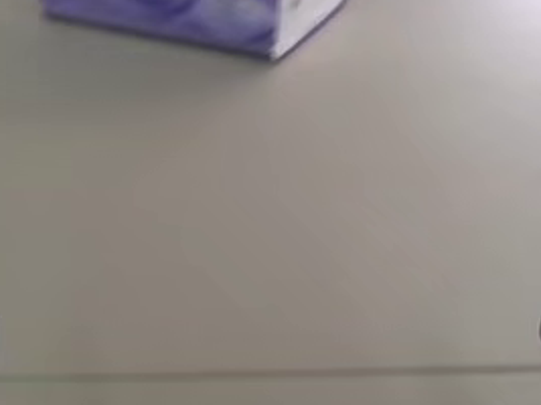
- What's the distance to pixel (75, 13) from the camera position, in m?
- ~0.379 meters
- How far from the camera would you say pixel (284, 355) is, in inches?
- ~7.2 inches
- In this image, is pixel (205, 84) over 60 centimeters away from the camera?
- no
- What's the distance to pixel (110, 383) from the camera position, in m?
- ~0.169 meters
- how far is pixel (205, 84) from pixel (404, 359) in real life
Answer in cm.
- ~17.0 centimeters
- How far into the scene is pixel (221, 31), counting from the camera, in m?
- ~0.352 meters
